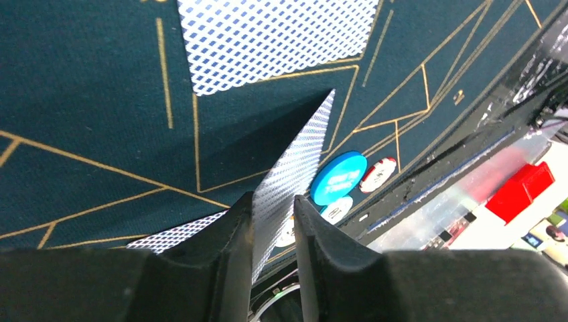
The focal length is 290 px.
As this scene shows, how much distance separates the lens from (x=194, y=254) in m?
0.072

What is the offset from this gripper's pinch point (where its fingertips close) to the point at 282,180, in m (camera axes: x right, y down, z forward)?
(0.005, -0.010, -0.004)

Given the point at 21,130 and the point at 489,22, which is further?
the point at 489,22

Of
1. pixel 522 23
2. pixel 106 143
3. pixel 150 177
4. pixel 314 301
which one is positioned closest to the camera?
pixel 314 301

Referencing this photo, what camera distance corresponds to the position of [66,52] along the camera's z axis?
8.0cm

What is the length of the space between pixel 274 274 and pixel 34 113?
0.273 m

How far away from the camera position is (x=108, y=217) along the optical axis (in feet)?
0.418

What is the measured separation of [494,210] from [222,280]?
1068 mm

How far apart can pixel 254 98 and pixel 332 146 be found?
0.079 metres

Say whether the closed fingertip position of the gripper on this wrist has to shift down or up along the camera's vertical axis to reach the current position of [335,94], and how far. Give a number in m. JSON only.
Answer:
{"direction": "up", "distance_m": 0.055}

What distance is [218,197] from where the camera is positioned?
6.31 inches

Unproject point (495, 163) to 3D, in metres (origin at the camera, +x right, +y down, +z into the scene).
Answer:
(0.431, -0.001, 0.570)

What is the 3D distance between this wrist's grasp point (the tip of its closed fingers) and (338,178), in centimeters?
7.8

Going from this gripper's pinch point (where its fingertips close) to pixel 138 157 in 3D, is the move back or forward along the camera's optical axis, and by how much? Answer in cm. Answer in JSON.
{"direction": "back", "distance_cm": 3.4}

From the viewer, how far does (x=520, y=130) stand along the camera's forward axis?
1.625 feet

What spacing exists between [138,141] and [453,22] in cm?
18.6

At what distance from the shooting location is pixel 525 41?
9.87 inches

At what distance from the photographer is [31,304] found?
3.0cm

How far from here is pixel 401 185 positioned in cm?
35.5

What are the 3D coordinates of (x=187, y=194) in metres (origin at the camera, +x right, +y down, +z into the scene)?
(-0.046, 0.016, 0.145)

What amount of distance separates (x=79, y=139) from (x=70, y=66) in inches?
1.04

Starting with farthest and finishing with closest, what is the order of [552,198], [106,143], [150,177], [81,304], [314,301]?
[552,198] > [150,177] > [106,143] > [314,301] > [81,304]

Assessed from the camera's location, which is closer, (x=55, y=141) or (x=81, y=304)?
(x=81, y=304)

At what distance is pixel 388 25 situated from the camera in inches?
5.65

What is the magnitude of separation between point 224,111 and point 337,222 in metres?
0.200

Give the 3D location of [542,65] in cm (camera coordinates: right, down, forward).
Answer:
(30.8, -11.4, 33.4)

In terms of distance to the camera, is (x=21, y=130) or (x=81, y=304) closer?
(x=81, y=304)
